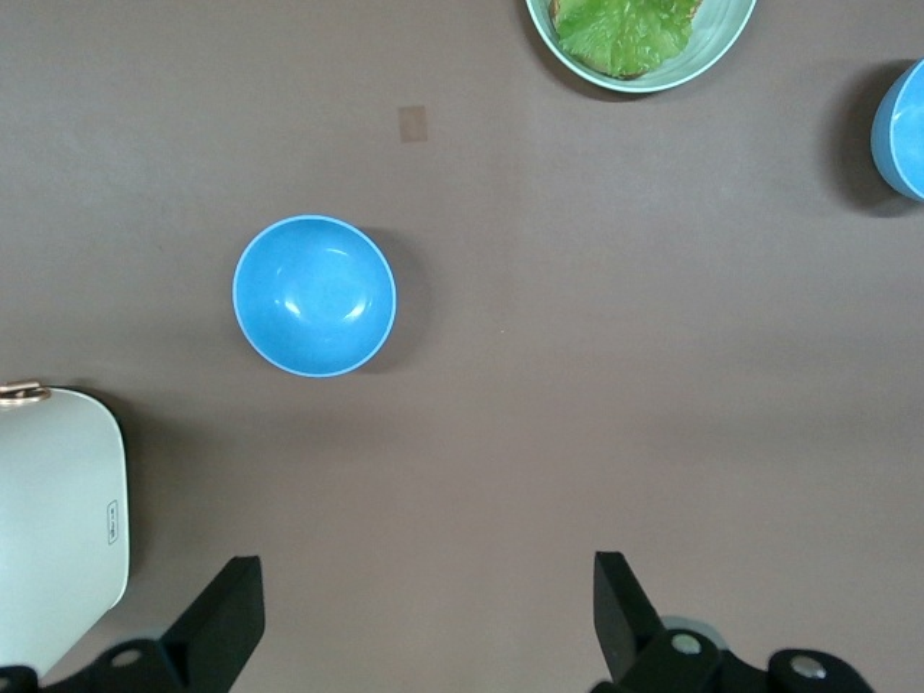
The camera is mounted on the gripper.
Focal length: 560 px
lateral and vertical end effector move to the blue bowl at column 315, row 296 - Left 128 millimeters, up 83 millimeters.
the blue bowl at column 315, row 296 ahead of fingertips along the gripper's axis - 352 millimeters.
